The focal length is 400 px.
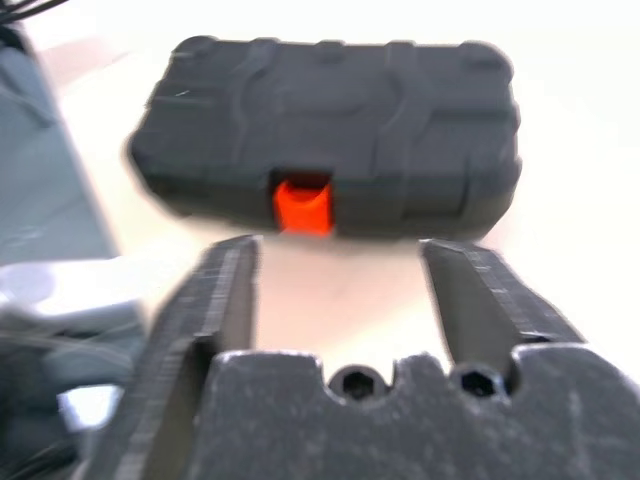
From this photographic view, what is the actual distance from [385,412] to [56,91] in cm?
42.9

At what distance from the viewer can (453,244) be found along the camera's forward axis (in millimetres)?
94

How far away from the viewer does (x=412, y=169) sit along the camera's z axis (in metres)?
0.196

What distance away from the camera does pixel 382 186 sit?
198 mm

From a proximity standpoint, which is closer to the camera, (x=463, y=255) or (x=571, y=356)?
(x=571, y=356)

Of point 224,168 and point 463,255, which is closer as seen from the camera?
point 463,255

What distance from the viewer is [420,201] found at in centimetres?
20.0

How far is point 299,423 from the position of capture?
52 millimetres

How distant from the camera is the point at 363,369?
2.44 inches

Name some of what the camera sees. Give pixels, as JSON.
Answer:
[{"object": "case", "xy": [330, 135]}]

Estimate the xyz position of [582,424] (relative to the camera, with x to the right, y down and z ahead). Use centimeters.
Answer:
(3.4, 2.4, 5.1)

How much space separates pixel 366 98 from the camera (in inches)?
8.74

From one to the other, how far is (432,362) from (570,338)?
0.024 m

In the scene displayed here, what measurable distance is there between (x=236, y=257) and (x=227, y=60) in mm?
208

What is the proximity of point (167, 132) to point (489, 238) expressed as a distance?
0.197 metres

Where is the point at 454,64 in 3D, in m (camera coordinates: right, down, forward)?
(0.080, -0.102, 0.233)

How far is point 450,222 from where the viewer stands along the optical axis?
208 mm
